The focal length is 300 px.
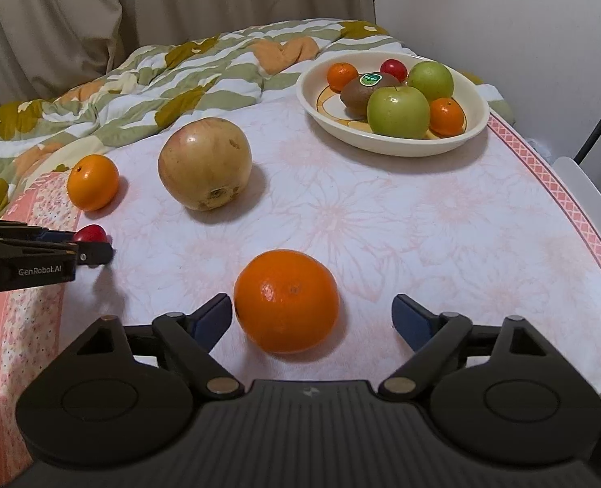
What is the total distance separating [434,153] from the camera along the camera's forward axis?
23.1 cm

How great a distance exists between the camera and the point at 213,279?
0.20m

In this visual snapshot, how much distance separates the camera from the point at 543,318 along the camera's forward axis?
15.8cm

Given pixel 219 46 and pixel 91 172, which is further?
pixel 219 46

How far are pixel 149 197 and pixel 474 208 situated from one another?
0.29 m

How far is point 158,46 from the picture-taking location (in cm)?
99.3

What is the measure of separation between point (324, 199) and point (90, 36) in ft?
4.34

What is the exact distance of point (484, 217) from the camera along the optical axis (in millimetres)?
209

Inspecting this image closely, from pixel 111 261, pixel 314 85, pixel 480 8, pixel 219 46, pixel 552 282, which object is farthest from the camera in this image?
pixel 219 46

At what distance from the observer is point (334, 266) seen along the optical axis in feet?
0.66

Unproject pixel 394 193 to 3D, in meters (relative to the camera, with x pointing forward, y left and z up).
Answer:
(0.230, -0.074, 0.039)

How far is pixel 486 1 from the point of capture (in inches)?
19.83

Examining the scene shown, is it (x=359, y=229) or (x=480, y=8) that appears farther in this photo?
(x=480, y=8)

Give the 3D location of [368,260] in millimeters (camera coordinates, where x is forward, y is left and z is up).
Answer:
(202, -46, -11)

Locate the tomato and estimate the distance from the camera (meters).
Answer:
[90, 233], 0.213 meters

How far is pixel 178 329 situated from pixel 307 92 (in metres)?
0.27

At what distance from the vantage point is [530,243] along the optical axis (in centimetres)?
19.0

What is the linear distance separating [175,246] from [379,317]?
15.9 centimetres
